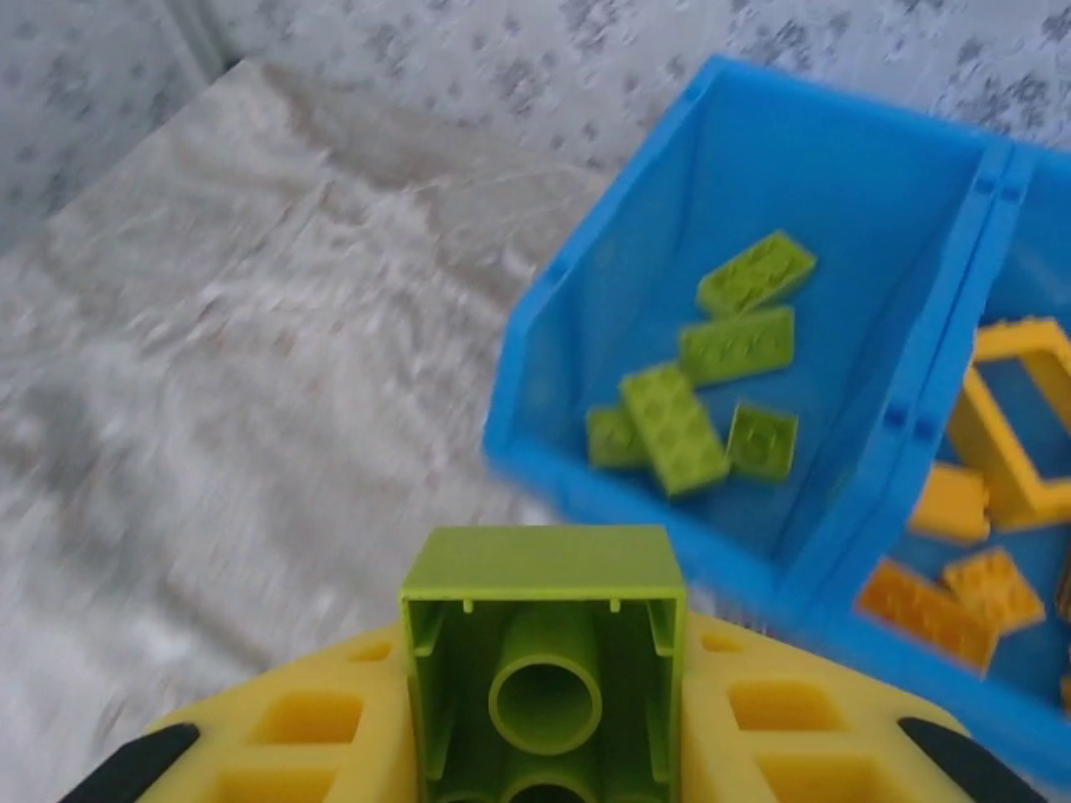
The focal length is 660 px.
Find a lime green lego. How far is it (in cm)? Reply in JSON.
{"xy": [775, 266], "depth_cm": 38.7}
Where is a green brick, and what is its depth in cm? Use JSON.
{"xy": [753, 343], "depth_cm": 36.0}
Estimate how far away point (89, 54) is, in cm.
51.5
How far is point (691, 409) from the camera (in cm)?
32.4
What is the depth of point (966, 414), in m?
0.327
